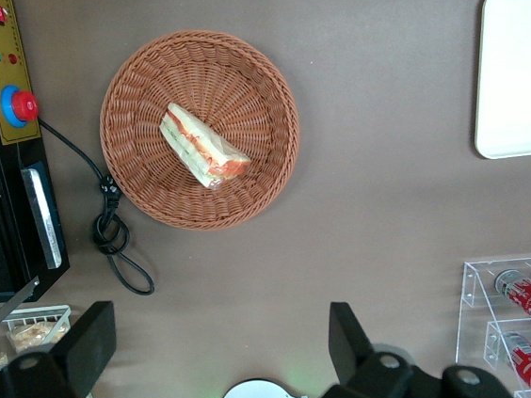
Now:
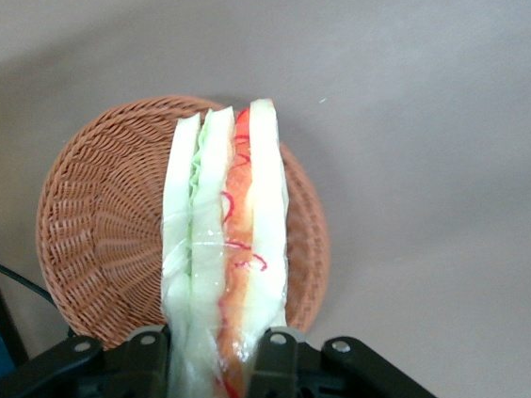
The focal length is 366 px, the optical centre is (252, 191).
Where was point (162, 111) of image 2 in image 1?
[216, 42]
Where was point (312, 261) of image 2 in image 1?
[286, 158]
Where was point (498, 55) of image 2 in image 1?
[415, 62]
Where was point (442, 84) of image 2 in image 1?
[382, 71]
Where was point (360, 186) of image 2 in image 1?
[320, 122]
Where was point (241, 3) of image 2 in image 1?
out of view
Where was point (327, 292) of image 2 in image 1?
[284, 186]
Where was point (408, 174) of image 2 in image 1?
[350, 121]
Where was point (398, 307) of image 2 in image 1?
[325, 203]
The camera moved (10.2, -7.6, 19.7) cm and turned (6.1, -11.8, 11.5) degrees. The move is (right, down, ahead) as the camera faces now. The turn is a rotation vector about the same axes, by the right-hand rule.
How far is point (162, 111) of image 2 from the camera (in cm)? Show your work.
Same point in image 1: (216, 42)
Lens distortion: small
Corrected for the turn = (216, 42) rotated by (-6.1, 11.8, -11.5) degrees = (267, 89)
Shift in x = 267 - 162 = 105 px
Pixels from centre = 267 - 252 = 15 px
Depth = (focal length * move right - pixels from centre * move ahead) / shift = (366 * 10.2 - 15 * 19.7) / 105 = (3733.2 - 295.5) / 105 = 3437.7 / 105 = 32.7 cm
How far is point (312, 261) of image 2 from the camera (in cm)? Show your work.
Same point in image 1: (286, 158)
Lens distortion: small
Corrected for the turn = (286, 158) rotated by (-6.1, 11.8, -11.5) degrees = (360, 182)
Shift in y = 182 - 261 = -79 px
Pixels from centre = 182 - 191 = -9 px
Depth = (focal length * move down - pixels from centre * move ahead) / shift = (366 * (-7.6) - (-9) * 19.7) / (-79) = (-2781.6 - (-177.3)) / (-79) = -2604.3 / (-79) = 33.0 cm
